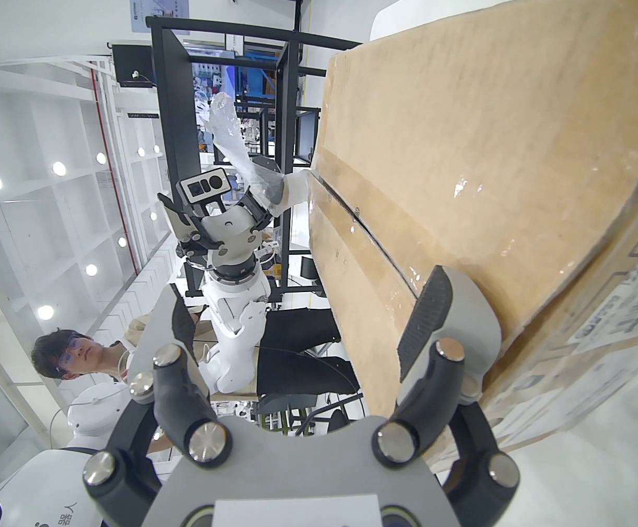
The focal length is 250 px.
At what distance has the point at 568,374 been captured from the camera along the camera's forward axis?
0.328 ft

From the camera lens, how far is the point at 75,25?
2306 mm

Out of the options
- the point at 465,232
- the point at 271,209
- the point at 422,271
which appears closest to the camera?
the point at 465,232

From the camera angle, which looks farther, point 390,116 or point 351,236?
point 351,236

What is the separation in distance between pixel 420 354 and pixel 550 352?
4.6 centimetres

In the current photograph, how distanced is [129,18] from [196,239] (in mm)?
3976

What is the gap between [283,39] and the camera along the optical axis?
1.864 feet

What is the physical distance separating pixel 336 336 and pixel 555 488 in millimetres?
920

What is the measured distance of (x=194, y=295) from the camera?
0.855 meters

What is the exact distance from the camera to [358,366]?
0.655ft

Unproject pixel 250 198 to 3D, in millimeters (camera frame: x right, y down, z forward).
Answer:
(-83, -75, 295)

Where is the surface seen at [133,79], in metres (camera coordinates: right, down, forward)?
(-2.227, -2.198, 2.745)

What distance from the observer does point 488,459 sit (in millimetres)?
59

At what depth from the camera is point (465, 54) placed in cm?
8.9

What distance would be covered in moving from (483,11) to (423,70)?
37 millimetres

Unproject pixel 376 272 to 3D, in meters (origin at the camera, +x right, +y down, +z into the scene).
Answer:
(0.037, 0.007, 0.168)

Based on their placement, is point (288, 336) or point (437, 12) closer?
point (437, 12)

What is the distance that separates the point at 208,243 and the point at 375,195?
183 mm

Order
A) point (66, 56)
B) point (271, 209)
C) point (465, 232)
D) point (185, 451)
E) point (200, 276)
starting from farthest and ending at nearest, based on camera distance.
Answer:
point (66, 56), point (200, 276), point (271, 209), point (465, 232), point (185, 451)

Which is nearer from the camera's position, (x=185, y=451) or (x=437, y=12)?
(x=185, y=451)

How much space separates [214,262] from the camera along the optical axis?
0.295 m

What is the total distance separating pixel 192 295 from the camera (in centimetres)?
85.2

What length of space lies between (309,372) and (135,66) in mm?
3865
